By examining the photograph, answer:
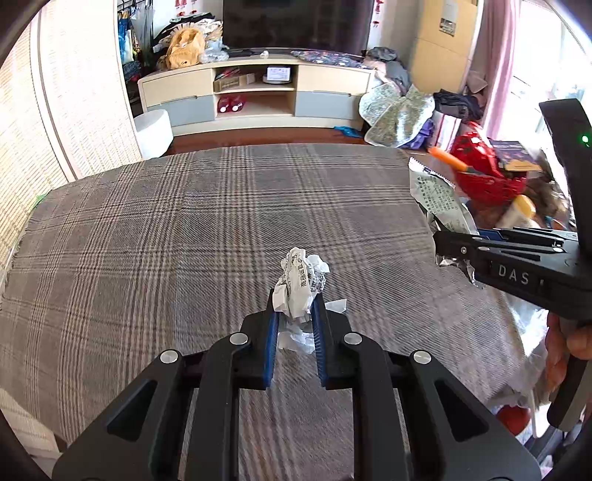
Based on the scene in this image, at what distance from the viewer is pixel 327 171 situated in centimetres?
39.0

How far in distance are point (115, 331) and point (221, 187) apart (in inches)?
10.28

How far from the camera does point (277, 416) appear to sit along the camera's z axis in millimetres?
158

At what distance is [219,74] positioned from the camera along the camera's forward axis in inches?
42.06

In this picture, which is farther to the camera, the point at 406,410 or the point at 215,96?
the point at 215,96

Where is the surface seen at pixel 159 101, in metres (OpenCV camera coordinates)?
(-0.836, -0.838, 1.017)

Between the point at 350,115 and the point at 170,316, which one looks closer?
the point at 170,316

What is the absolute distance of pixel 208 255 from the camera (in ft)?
0.86

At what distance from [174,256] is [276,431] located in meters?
0.23

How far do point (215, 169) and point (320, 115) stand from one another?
3.929 feet

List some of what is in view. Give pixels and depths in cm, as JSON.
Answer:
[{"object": "wrapper", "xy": [439, 196], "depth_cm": 16.2}, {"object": "plaid cloth", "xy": [184, 229], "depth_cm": 28.4}, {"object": "crumpled white paper wad", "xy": [301, 282], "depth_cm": 10.2}]

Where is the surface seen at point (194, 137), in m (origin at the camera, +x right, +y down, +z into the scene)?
(-0.650, -0.647, 1.250)

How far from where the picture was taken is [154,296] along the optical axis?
0.717 ft

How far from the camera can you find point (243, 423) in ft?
0.49

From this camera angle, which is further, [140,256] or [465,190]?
[465,190]

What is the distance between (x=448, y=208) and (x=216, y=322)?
23.8 centimetres

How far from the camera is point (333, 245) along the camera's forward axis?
286 mm

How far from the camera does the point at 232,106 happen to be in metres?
1.26
